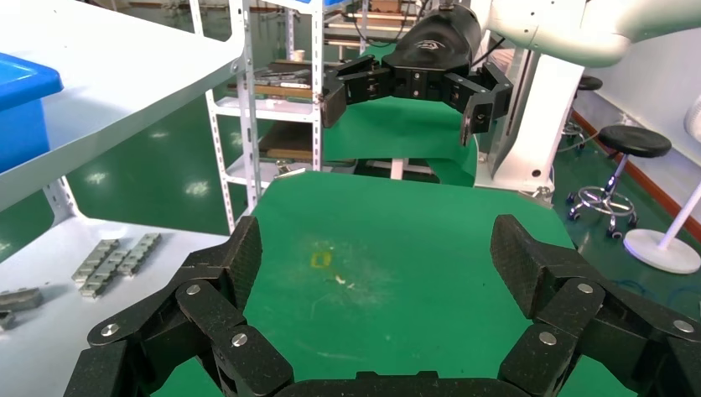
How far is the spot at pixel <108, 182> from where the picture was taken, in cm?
301.0 centimeters
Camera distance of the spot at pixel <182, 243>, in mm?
957 millimeters
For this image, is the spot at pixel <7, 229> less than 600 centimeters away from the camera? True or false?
true
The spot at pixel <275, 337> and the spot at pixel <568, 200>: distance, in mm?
3681 millimeters
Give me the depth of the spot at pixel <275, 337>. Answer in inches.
21.0 inches
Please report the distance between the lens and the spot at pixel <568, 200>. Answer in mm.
3478 millimeters
